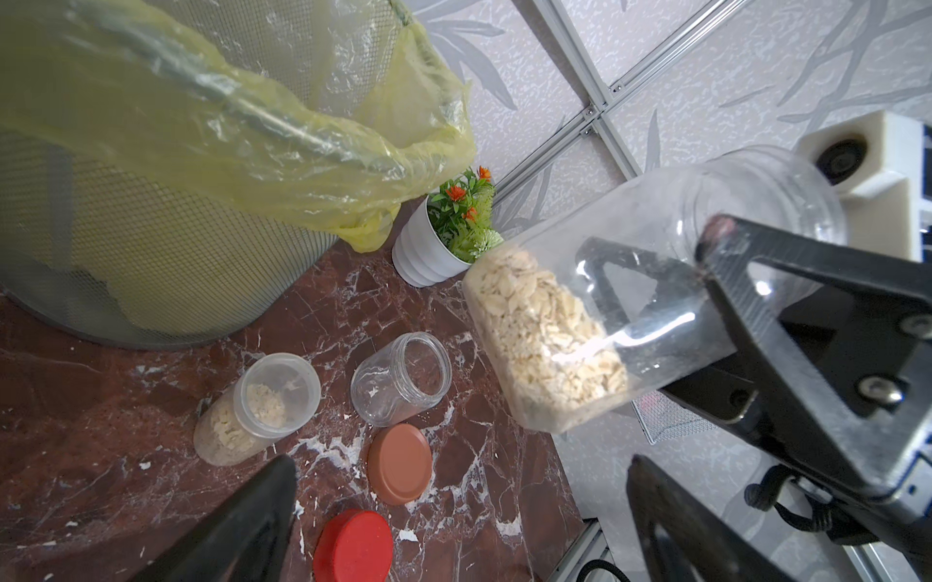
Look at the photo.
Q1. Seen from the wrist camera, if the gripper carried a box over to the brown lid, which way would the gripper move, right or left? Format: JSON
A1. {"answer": "left"}

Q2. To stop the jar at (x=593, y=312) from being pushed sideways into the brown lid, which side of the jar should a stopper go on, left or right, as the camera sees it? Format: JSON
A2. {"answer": "left"}

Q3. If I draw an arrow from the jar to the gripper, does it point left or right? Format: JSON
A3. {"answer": "left"}

